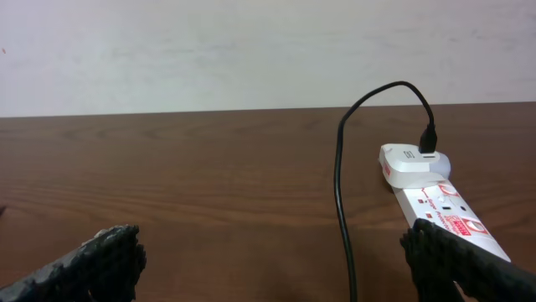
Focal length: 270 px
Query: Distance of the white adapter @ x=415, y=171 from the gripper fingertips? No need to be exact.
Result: 27 cm
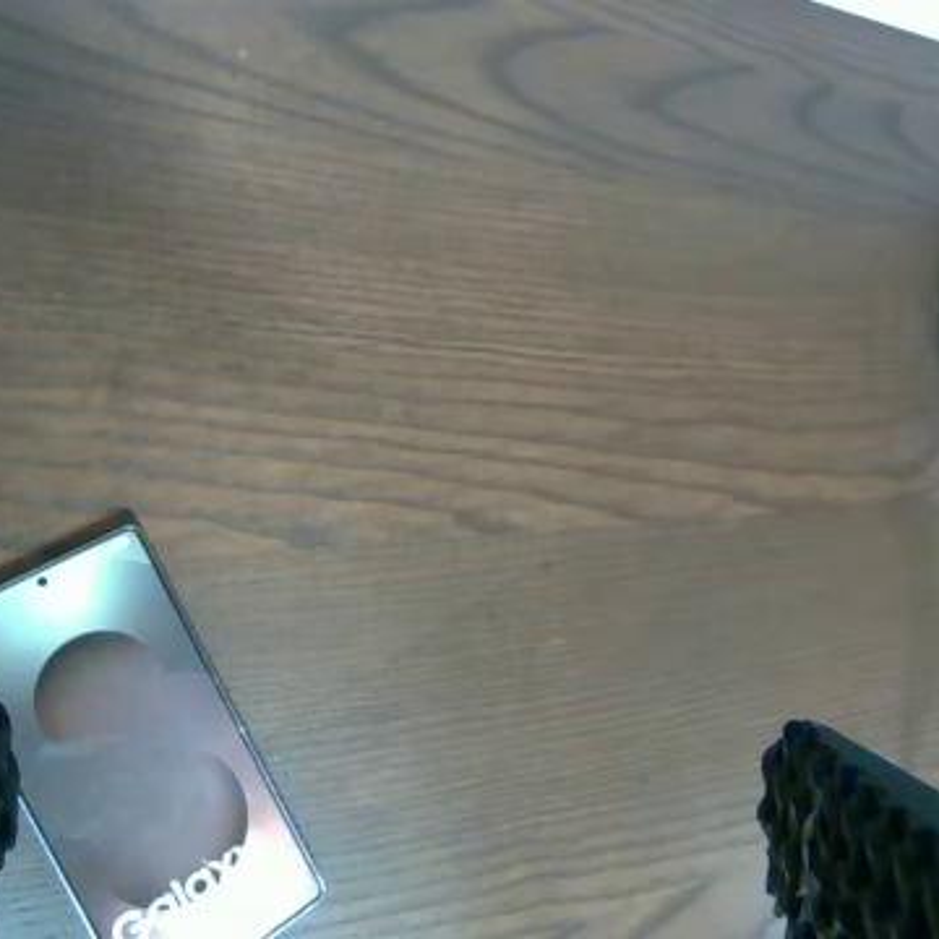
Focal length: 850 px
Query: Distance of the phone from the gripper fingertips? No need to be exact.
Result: 25 cm
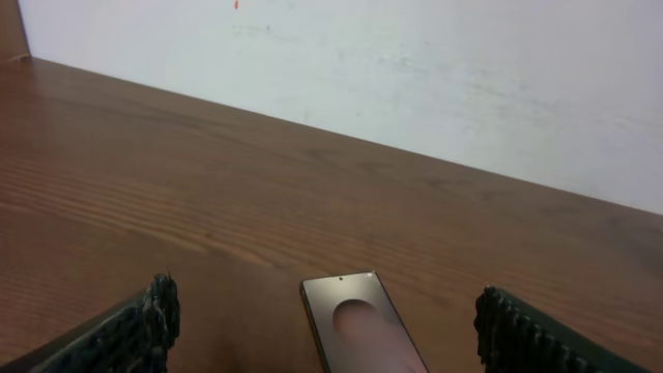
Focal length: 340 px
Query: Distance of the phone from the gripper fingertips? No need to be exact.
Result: 19 cm
